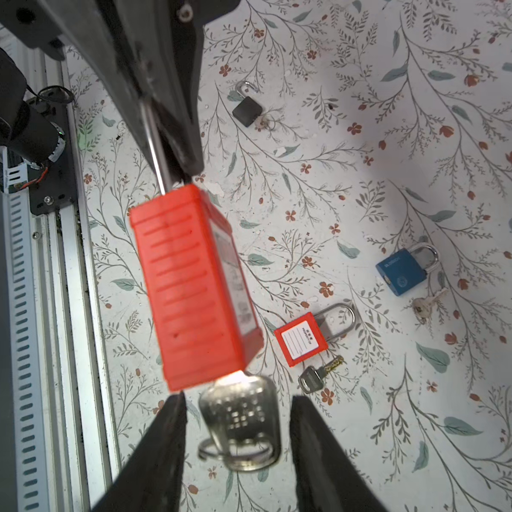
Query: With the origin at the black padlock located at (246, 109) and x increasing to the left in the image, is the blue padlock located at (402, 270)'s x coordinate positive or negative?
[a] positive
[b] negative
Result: b
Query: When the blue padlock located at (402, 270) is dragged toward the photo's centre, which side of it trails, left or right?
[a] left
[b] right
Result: b
